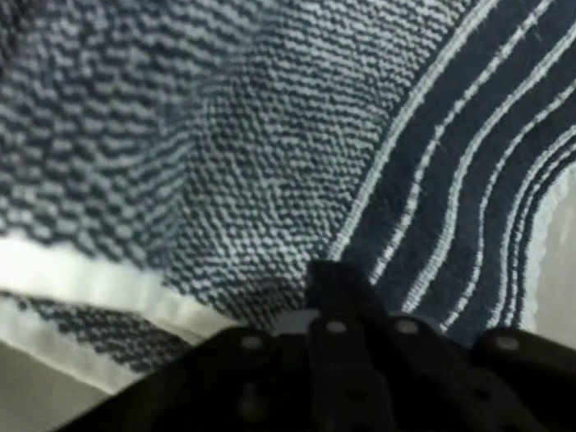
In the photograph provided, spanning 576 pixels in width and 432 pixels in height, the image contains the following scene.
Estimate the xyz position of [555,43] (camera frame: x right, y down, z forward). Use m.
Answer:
(0.097, -0.063, 0.234)

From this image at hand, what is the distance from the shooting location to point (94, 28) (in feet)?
0.381

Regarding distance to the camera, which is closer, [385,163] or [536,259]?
[385,163]

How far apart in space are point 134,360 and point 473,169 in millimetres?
152

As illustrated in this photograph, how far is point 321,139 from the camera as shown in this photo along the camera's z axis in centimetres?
18.6

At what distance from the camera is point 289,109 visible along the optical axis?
176 millimetres

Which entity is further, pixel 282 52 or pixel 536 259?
pixel 536 259

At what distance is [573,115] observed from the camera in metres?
0.258

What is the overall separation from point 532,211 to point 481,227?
36 mm

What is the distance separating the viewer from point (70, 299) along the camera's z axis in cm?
11.6

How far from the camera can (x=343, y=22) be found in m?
0.182

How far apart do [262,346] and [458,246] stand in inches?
5.33

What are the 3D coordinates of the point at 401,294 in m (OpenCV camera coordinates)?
(0.040, 0.028, 0.217)

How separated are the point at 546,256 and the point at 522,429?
0.876ft

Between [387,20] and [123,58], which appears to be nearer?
[123,58]

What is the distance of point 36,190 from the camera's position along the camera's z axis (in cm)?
11.1

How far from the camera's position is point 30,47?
0.115 meters

